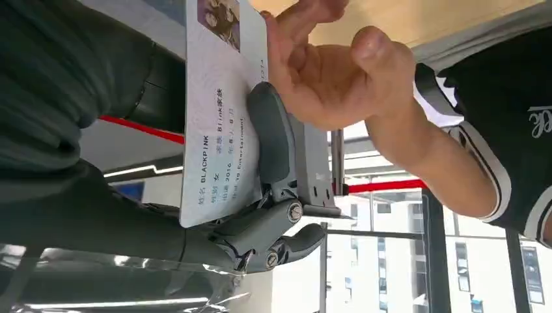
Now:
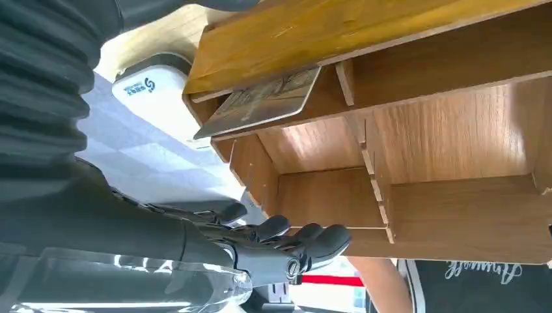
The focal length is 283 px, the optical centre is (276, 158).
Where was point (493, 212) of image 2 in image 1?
out of view
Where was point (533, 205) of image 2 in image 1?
out of view
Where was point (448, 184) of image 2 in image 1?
out of view
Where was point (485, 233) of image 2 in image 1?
out of view
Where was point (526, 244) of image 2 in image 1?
out of view
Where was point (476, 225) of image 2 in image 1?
out of view
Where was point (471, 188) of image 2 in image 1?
out of view
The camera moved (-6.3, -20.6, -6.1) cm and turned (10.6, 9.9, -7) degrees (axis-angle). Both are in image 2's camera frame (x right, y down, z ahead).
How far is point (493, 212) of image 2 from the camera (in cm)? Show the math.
In image 1: out of view, so can't triangulate
Depth ≈ 20.0 cm
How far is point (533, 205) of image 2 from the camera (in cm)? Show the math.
In image 1: out of view, so can't triangulate
Depth ≈ 19.0 cm
